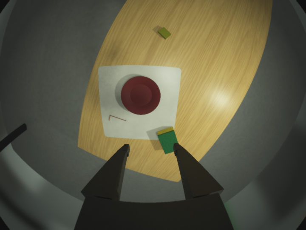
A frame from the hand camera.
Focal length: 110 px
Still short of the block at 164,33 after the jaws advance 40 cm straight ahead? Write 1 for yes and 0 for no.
0
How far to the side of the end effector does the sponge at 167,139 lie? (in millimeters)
For the sponge at 167,139: 70 mm to the right.
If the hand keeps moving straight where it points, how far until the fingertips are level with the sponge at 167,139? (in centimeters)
Roughly 26.5 cm.
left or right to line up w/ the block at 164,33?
Right for the block at 164,33.
